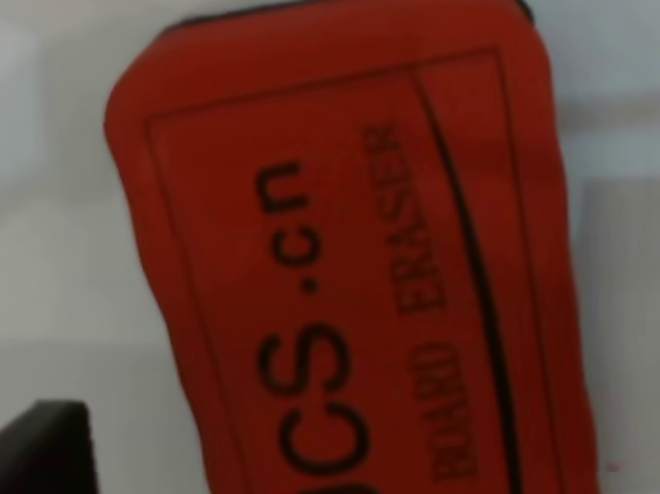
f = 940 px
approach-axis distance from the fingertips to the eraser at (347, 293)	0.010 metres
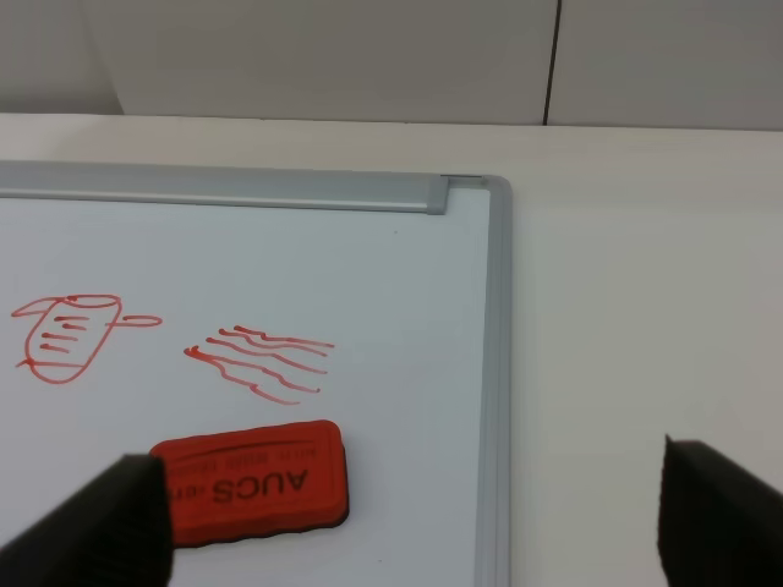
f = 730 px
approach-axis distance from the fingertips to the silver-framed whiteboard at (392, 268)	0.403 metres
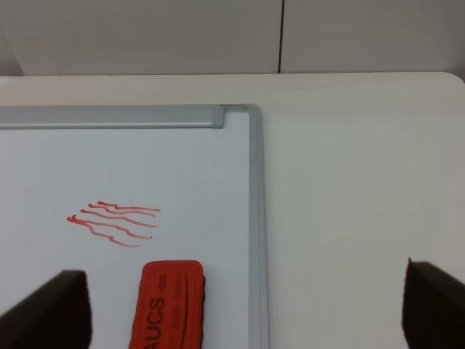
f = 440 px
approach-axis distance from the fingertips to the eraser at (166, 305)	0.200 metres
